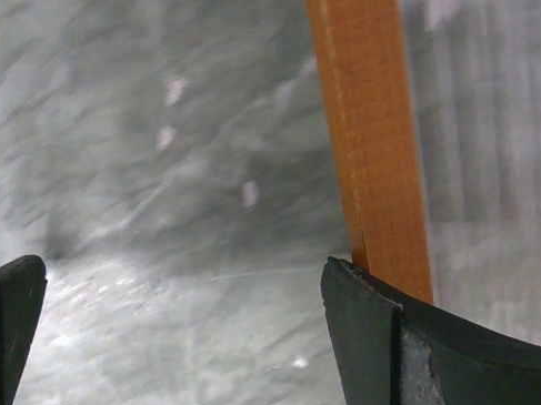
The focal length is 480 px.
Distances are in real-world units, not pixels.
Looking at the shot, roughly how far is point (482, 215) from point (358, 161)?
0.053 meters

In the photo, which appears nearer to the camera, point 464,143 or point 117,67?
point 117,67

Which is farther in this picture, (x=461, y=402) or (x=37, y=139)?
(x=37, y=139)

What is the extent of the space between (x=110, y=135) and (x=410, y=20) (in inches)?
3.65

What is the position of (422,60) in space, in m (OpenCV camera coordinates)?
(0.044, -0.041, 0.148)

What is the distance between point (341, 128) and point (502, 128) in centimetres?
5.4

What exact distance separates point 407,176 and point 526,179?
0.045 meters

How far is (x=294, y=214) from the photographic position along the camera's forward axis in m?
0.158

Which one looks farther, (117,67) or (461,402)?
(117,67)

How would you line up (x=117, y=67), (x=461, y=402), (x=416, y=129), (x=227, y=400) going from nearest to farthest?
1. (x=461, y=402)
2. (x=117, y=67)
3. (x=416, y=129)
4. (x=227, y=400)

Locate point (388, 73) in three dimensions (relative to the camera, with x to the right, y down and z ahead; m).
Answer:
(0.032, -0.035, 0.138)

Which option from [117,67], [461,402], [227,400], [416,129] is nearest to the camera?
[461,402]

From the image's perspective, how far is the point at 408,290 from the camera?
0.159 meters

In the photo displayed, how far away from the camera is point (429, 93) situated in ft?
0.498

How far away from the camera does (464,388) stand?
74 millimetres

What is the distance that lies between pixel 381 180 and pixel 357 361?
5.3cm

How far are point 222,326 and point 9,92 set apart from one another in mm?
102

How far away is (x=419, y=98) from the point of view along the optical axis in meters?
0.152

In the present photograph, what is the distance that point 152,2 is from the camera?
0.429 feet

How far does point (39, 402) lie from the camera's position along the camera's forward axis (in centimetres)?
16.6

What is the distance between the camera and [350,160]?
143 millimetres

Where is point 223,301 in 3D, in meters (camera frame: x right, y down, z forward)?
(-0.016, 0.034, 0.164)

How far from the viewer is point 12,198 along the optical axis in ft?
0.463
